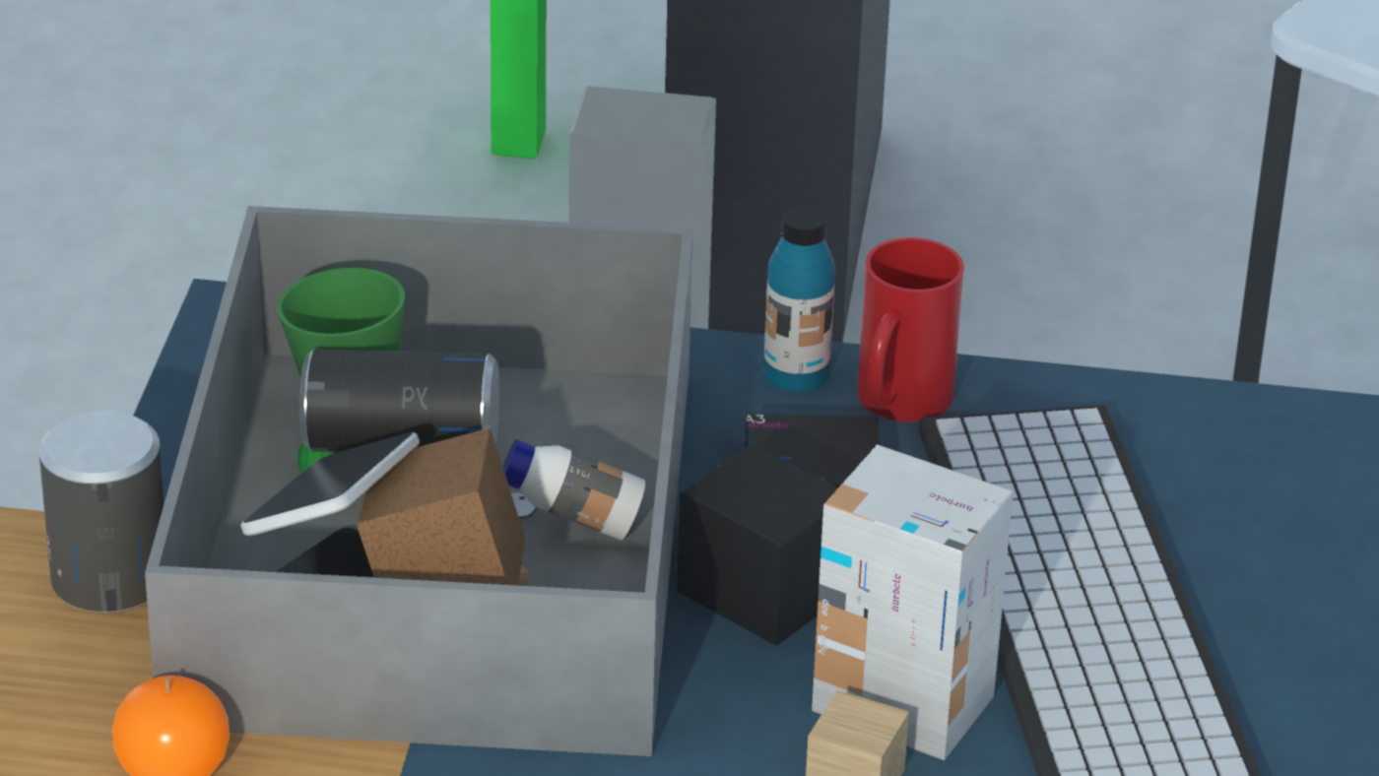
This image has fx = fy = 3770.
### Is the cube at (858, 739) out past 1 m from the camera?
A) No
B) Yes
B

### In this picture, how far from the camera is the box at (444, 516)?
A) 1.2 m
B) 0.6 m
C) 2.2 m
C

### What's the camera's distance to the bottle at (800, 303)?
A) 1.3 m
B) 2.5 m
C) 4.9 m
D) 9.3 m
B

